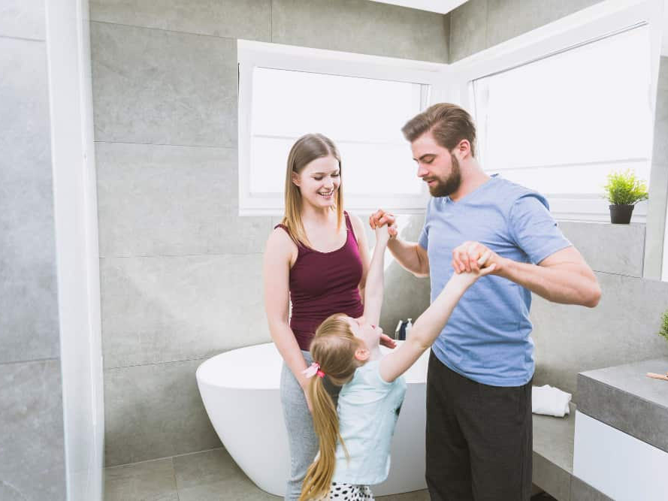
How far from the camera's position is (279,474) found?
8.20 feet

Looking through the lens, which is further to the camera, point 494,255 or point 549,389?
point 549,389

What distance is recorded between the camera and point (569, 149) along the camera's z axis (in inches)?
111

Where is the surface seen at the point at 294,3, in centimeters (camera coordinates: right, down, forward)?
(-23, -144, 296)

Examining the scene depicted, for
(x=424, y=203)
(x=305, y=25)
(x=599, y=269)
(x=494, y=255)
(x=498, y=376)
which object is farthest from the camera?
(x=424, y=203)

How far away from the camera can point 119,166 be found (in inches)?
106

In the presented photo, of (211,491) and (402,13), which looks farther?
(402,13)

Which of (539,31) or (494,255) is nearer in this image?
(494,255)

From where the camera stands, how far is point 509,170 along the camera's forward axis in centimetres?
326

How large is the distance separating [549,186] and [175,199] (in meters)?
2.13

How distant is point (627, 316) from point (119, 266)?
2542 mm

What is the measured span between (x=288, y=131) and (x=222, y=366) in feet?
4.98

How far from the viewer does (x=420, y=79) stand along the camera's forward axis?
3.53 m

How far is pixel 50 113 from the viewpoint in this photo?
2.83 ft

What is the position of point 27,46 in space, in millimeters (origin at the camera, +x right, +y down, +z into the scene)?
(-515, -344, 839)

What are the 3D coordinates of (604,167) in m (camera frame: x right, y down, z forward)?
(1.38, -0.43, 2.65)

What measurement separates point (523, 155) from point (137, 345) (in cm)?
255

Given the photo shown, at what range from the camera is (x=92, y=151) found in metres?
2.49

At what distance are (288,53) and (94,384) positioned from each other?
7.14 feet

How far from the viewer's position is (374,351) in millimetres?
1649

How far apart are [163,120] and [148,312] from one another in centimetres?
106

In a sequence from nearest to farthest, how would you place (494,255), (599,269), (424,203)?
(494,255), (599,269), (424,203)

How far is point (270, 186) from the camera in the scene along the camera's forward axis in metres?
3.22
